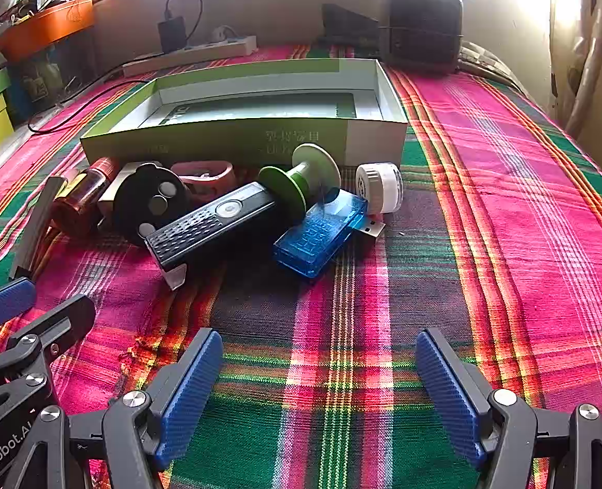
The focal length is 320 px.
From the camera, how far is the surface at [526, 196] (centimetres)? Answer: 18.2 centimetres
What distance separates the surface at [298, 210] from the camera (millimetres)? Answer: 152 millimetres
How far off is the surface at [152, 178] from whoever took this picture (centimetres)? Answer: 16.2 centimetres
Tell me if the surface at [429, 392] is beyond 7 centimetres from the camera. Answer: yes
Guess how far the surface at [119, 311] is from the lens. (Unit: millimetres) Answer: 135 millimetres
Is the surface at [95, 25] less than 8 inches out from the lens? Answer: no
